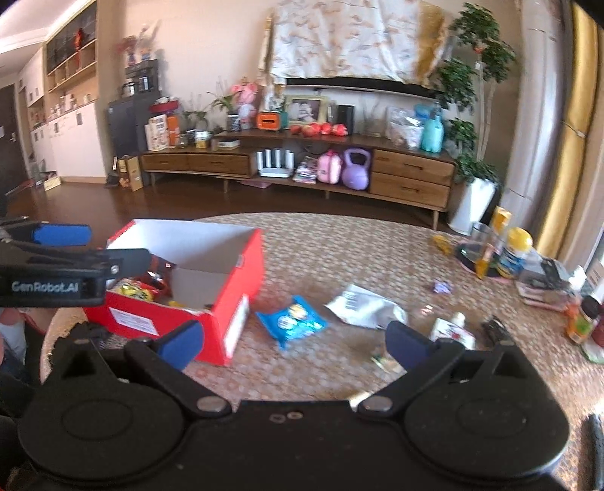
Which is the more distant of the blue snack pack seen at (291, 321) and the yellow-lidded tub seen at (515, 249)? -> yellow-lidded tub
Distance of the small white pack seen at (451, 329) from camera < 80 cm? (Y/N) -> Y.
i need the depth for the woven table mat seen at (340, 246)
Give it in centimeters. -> 61.8
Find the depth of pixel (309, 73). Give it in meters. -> 1.645
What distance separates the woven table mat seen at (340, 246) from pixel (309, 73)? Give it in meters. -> 1.614
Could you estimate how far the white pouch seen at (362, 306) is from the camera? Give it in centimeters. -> 41.9
